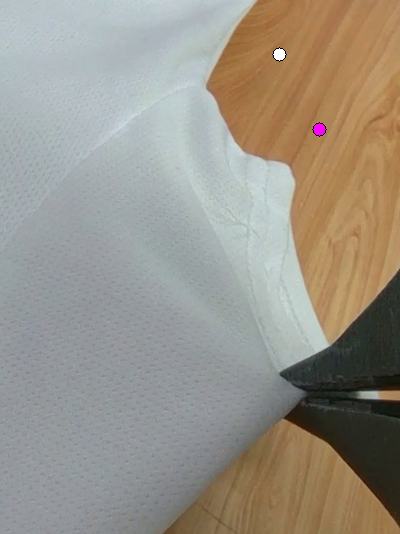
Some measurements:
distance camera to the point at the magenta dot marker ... 27.1 centimeters
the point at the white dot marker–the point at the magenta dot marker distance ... 3.4 centimeters
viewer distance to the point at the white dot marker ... 27.7 centimeters
